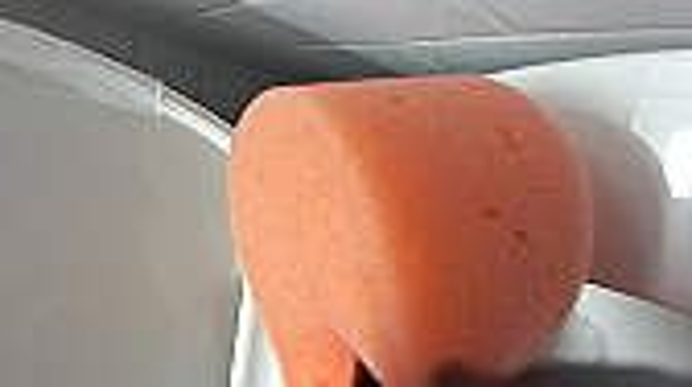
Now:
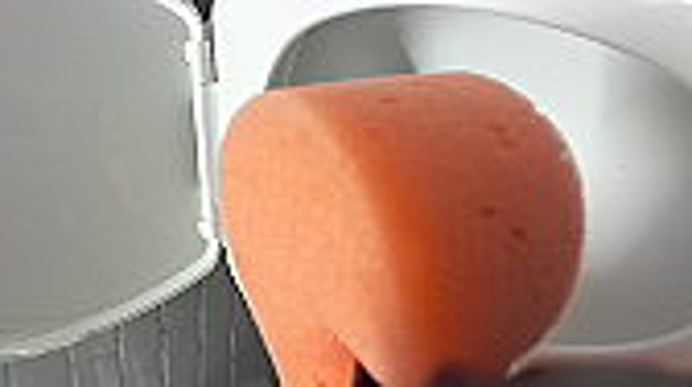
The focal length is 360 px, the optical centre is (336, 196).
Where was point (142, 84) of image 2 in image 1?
[172, 259]
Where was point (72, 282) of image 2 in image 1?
out of view
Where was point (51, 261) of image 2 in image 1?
out of view
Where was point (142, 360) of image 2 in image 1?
out of view
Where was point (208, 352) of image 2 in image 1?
out of view
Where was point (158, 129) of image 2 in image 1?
[181, 321]
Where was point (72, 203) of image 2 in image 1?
out of view
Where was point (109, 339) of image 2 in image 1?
out of view
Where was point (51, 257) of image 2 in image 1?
out of view
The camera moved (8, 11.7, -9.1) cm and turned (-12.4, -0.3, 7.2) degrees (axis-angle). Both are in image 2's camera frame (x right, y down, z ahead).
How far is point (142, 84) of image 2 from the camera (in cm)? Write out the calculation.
Same point in image 1: (172, 259)
Lens distortion: small
With the camera's turn undone = (172, 259) rotated by (12.4, 0.3, -7.2) degrees = (182, 200)
Shift in y = 200 - 84 = 116 px
Pixels from centre = 200 - 196 = 4 px
Depth = (focal length * move down - pixels from centre * move ahead) / shift = (360 * 11.7 - 4 * (-9.1)) / 116 = (4212 - (-36.4)) / 116 = 4248.4 / 116 = 36.6 cm
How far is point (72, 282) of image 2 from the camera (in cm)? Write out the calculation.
Same point in image 1: out of view, so can't triangulate
Depth by eye ≈ 34.5 cm
